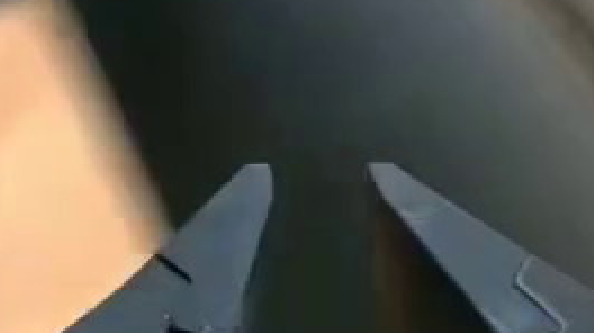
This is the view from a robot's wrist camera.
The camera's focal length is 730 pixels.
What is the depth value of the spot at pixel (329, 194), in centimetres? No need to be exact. Somewhere near 40 cm.
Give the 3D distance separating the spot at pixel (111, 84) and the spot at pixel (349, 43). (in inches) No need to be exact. Estimated: 6 in.
